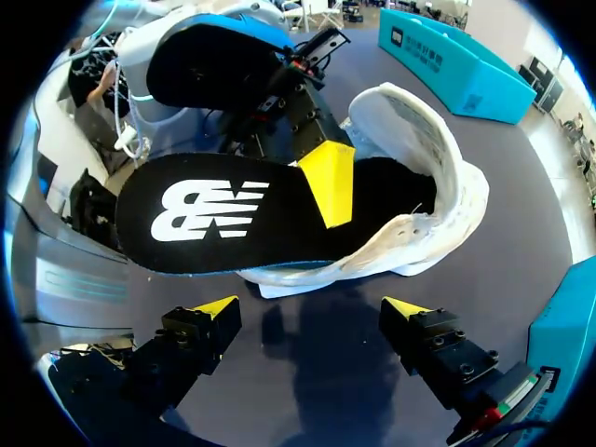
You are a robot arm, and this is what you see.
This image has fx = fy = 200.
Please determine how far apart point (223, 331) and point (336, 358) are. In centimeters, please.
Looks like 14.0 centimeters.

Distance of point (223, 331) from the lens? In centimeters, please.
I'd estimate 8.1 centimeters.

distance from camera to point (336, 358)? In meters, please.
0.170 meters from the camera.

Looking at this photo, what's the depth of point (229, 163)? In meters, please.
0.071 meters.

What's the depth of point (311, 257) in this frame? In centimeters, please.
About 9.4 centimeters.

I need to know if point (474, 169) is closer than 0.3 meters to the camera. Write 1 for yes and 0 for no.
1

